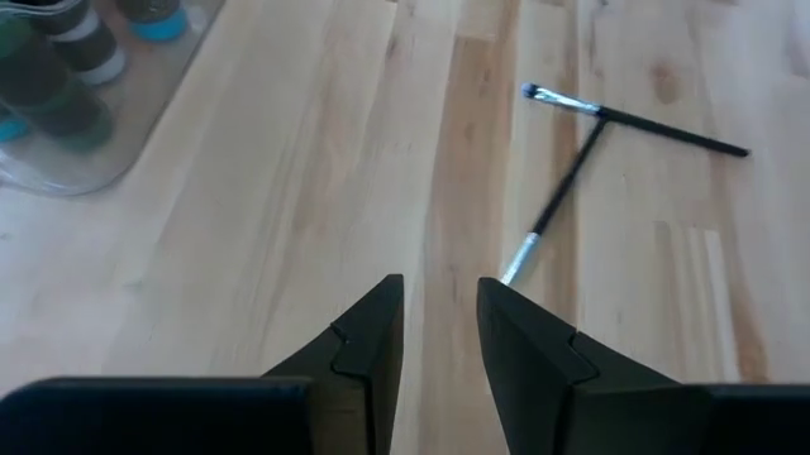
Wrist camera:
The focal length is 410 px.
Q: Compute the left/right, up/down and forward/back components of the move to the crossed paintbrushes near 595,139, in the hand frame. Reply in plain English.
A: 0.108 m to the right, 0.021 m up and 0.168 m forward in the gripper frame.
